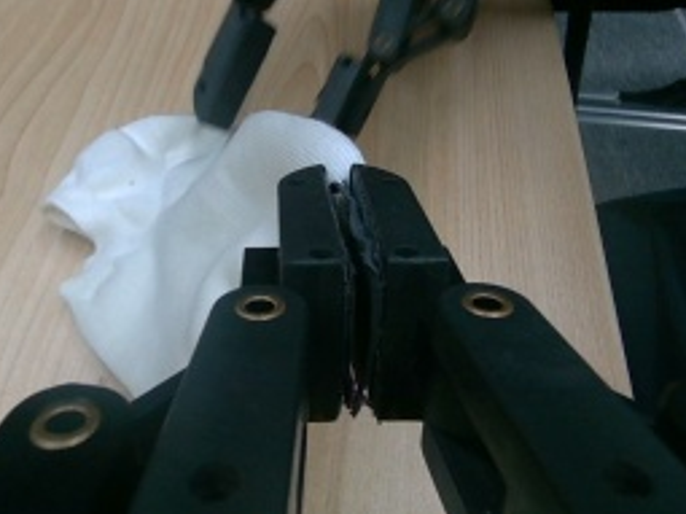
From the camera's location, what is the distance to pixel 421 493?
0.540ft

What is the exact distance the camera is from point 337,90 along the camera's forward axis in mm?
181

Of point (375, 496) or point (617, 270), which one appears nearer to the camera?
point (375, 496)

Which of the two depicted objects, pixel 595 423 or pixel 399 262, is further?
pixel 399 262

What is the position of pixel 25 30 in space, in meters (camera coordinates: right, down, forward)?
(-0.165, -0.117, 0.285)

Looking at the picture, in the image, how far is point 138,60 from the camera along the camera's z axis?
0.272m

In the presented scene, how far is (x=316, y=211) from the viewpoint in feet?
0.320

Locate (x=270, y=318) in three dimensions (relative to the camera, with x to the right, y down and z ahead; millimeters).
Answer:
(-9, 8, 73)

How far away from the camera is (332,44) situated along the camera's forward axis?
0.279m

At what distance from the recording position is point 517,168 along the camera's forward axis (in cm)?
23.6

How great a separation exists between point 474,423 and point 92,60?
0.272 meters

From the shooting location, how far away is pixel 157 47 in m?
0.279

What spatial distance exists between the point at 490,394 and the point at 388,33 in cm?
13.9

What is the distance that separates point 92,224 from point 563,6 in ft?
0.873

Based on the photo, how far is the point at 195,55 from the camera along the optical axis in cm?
27.6

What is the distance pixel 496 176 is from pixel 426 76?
0.064 meters

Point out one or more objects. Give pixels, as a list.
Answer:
- sock [173,219]

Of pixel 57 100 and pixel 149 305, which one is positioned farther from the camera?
pixel 57 100
